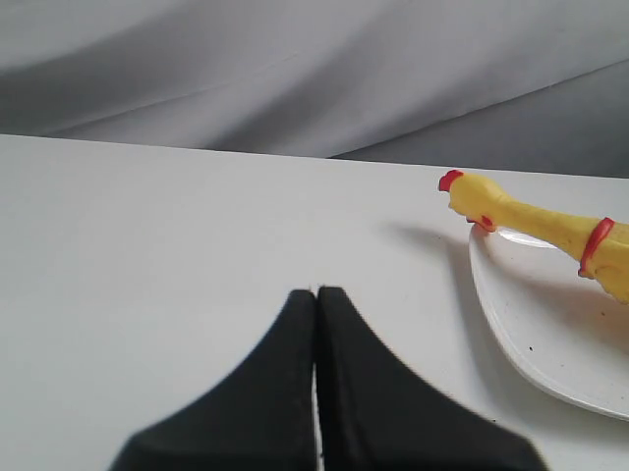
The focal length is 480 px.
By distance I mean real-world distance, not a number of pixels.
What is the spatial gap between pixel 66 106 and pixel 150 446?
93.7 centimetres

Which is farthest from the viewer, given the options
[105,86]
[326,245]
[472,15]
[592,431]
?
[105,86]

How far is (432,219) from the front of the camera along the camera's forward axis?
534mm

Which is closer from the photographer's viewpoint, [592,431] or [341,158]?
[592,431]

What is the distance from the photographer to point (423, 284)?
43.5 cm

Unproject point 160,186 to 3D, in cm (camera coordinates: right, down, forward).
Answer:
(-18.1, -3.2, 57.8)

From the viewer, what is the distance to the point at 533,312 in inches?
15.84

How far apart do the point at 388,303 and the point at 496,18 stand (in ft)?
1.750

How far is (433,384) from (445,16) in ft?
1.926

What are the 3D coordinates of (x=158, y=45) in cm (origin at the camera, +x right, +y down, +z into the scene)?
(-24.9, -27.2, 79.0)

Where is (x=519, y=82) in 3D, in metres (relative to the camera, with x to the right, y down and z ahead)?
(0.329, -0.208, 0.776)

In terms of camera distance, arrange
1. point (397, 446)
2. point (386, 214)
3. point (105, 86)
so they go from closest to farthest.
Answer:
point (397, 446) → point (386, 214) → point (105, 86)

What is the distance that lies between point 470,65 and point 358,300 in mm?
516

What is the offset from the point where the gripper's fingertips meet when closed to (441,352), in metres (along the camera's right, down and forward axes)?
(0.095, 0.073, 0.245)

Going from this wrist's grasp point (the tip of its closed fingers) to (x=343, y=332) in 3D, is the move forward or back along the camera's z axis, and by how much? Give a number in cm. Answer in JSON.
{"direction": "back", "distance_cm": 2.8}

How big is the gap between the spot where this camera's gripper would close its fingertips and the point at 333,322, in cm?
2.6

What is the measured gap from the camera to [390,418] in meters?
0.062

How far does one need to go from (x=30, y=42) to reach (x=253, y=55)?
373 millimetres

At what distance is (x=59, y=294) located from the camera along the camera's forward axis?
1.335 feet

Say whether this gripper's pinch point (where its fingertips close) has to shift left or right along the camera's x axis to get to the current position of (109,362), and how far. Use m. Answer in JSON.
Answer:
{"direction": "left", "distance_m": 0.146}

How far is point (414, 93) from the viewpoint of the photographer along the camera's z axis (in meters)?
0.797

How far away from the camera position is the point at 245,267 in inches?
17.64

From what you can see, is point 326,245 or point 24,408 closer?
point 24,408

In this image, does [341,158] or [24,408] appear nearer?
[24,408]

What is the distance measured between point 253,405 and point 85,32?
871mm

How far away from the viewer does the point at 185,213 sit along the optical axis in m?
0.529

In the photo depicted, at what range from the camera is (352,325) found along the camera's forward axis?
3.74 inches
